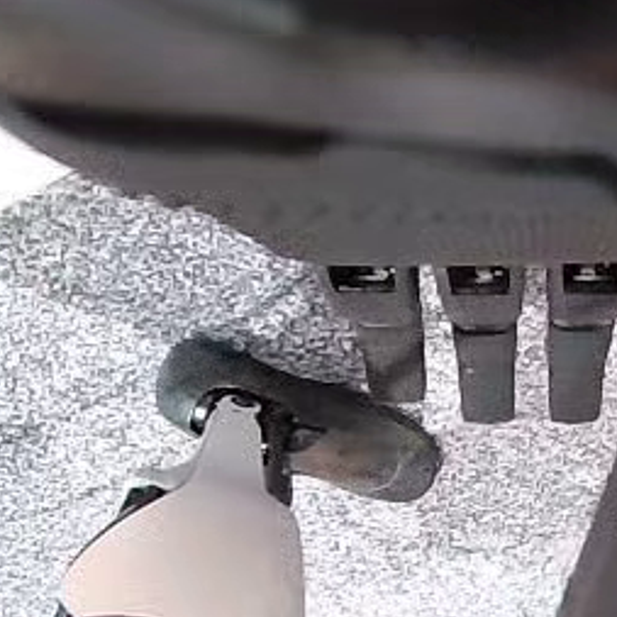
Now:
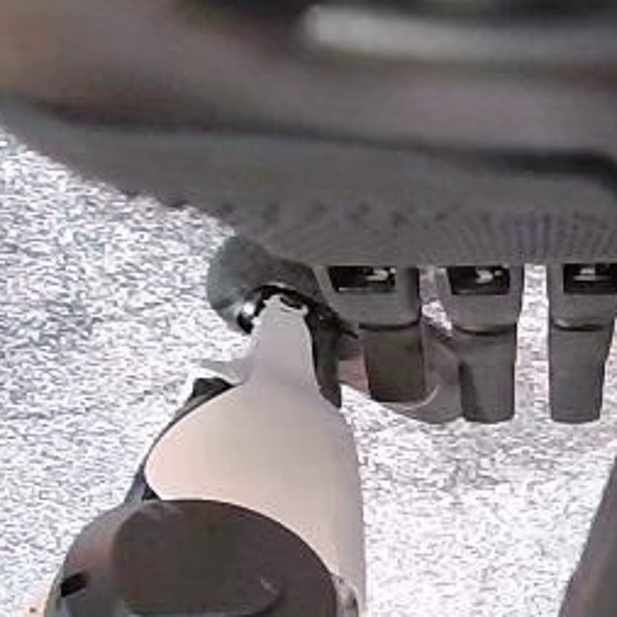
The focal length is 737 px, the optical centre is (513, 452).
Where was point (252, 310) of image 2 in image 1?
[203, 414]
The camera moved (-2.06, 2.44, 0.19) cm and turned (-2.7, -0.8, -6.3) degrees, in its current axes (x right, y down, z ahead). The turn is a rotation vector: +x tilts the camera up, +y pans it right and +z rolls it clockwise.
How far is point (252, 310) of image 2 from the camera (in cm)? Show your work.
Same point in image 1: (203, 414)
Lens distortion: small
With the camera's turn undone = (203, 414) rotated by (2.7, 0.8, 6.3) degrees = (222, 346)
Shift in y = 346 − 310 = 36 px
Pixels from centre = 346 − 452 = -106 px
Depth = (focal length × move down − pixels from centre × move ahead) / shift = (737 × 2.44 − (-106) × 0.19) / 36 = (1798.28 − (-20.14)) / 36 = 1818.42 / 36 = 50.5 cm
